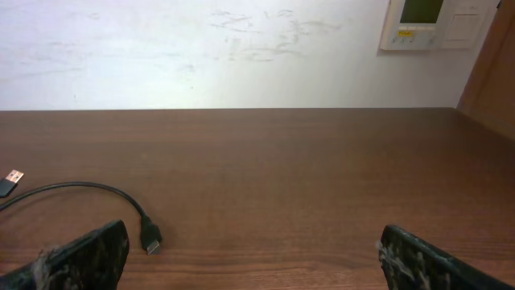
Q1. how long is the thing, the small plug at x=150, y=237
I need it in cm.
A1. 3.7 cm

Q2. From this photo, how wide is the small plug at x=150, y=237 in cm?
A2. 2.4 cm

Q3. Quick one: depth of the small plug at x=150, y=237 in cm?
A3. 28.6 cm

